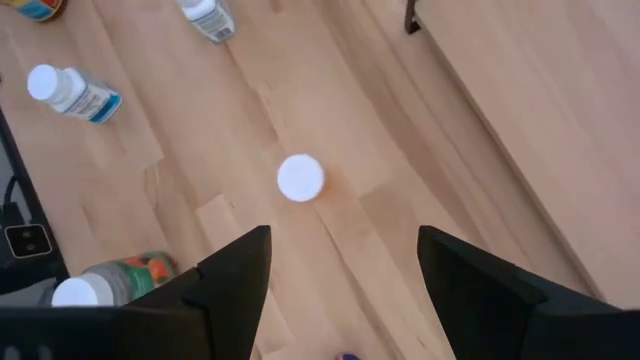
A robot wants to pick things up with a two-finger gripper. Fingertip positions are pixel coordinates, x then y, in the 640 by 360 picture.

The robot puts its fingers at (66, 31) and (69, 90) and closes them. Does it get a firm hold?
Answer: No

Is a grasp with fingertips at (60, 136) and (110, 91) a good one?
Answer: No

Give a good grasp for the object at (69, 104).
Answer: [[69, 122], [71, 61]]

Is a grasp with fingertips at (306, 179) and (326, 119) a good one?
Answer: No

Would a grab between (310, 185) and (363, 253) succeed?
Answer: No

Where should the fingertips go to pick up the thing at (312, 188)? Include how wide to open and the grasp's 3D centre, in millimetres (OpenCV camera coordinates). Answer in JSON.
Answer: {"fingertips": [[298, 210], [317, 149]], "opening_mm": 65, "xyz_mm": [-9, -3, 331]}

